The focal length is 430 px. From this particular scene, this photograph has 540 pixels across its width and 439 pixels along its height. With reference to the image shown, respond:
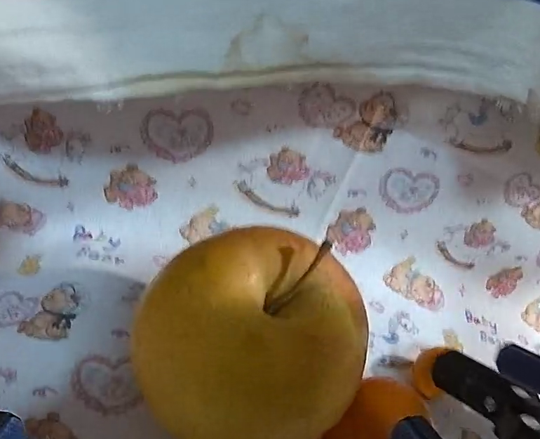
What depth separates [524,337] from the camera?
279 mm

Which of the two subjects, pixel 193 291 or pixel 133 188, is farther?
pixel 133 188

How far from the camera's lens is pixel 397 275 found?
10.78 inches

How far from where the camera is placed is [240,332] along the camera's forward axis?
128 millimetres

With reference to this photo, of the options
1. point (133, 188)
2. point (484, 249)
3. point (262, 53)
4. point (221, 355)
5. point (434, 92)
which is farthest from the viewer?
point (484, 249)

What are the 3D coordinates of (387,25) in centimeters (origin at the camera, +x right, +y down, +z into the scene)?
(4.4, -7.0, 14.1)

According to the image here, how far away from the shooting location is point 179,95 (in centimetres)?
20.0

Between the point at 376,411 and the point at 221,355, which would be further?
the point at 376,411

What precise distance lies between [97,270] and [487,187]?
22.8 cm

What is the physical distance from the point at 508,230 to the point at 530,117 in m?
0.076

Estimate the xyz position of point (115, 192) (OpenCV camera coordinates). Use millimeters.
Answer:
(-85, -17, 228)

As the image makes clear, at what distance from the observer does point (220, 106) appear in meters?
0.205

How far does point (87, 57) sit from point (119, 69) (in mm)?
12

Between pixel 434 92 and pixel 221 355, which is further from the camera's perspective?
pixel 434 92

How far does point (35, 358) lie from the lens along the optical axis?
0.168 m

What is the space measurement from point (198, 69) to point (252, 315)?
0.085m

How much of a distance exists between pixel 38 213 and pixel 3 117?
0.061 metres

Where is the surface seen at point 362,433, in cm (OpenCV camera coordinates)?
(3.7, 7.7, 14.4)

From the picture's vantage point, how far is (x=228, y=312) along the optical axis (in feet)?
0.431

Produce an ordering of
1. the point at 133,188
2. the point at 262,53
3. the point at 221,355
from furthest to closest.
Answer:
the point at 133,188 > the point at 262,53 > the point at 221,355

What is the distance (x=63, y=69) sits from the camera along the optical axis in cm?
12.8

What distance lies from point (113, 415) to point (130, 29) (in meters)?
0.152

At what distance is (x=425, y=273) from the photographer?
10.94 inches
